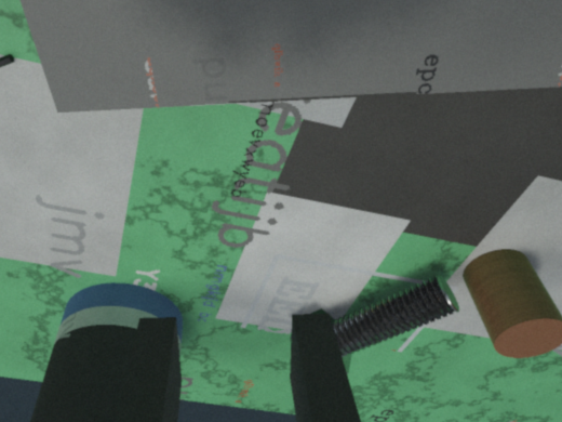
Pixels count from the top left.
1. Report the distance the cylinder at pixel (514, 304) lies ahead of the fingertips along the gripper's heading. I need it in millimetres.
112 mm
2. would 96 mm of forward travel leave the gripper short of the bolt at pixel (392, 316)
yep
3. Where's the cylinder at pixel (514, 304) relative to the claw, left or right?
right
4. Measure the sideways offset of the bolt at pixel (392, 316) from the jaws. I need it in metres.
0.081 m to the right
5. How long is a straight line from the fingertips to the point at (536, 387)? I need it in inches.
13.3 in
